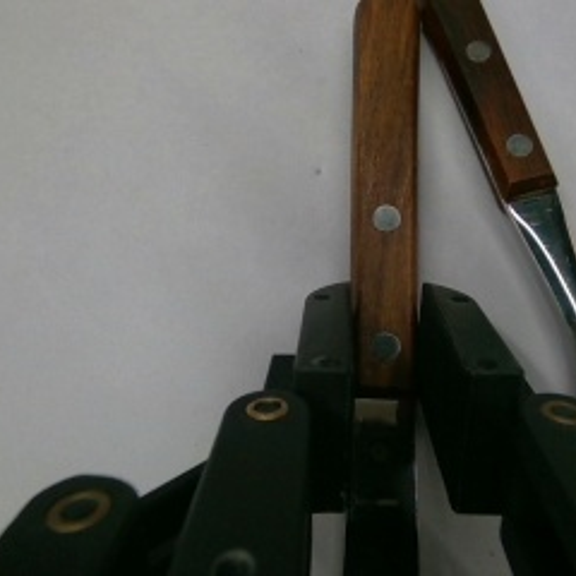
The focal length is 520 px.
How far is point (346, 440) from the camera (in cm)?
7.0
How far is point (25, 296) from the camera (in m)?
0.115
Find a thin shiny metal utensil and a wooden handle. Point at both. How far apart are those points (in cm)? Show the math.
Thin shiny metal utensil: pixel (541, 224), depth ≈ 11.7 cm
Wooden handle: pixel (483, 104), depth ≈ 11.9 cm
Offset across the image ≈ 3.0 cm
Depth offset = 11.9 − 11.7 = 0.2 cm
Distance = √(offset across the image² + depth offset²) = √(3.0² + 0.2²) = 3.0 cm
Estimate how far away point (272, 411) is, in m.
0.067
